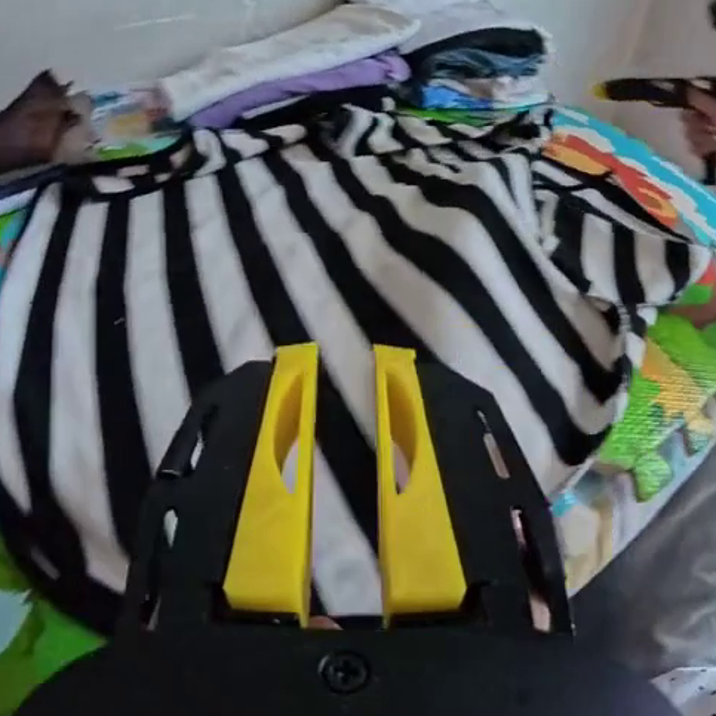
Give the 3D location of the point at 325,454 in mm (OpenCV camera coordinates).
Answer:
(-26, 76, 323)

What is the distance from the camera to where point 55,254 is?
0.450 meters

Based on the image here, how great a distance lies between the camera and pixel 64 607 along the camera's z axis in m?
0.232

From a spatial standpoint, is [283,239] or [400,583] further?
[283,239]

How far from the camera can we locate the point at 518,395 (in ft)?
1.183

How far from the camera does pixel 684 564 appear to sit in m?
0.452

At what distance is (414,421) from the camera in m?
0.095

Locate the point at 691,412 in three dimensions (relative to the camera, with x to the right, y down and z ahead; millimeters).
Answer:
(380, 66, 382)

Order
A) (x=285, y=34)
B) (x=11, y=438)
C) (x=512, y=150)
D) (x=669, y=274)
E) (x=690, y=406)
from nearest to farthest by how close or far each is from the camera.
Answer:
(x=11, y=438) < (x=690, y=406) < (x=669, y=274) < (x=512, y=150) < (x=285, y=34)

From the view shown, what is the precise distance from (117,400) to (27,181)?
498 mm

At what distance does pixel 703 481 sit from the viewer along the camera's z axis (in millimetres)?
479

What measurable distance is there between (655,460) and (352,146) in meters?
0.646

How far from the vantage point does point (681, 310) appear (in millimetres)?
489

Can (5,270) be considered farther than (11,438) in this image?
Yes

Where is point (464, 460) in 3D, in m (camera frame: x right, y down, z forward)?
(0.023, 0.022, 0.085)

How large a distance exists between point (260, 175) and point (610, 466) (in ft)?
1.992

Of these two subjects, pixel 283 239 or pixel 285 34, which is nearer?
pixel 283 239

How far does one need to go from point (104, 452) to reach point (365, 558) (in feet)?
0.747

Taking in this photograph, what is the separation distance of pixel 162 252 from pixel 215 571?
1.607 feet

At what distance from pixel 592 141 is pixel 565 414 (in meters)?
0.888

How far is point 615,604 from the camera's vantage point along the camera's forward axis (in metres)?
0.496

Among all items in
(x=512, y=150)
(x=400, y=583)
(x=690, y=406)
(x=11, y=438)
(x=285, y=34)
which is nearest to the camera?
(x=400, y=583)

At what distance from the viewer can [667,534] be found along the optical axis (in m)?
0.488
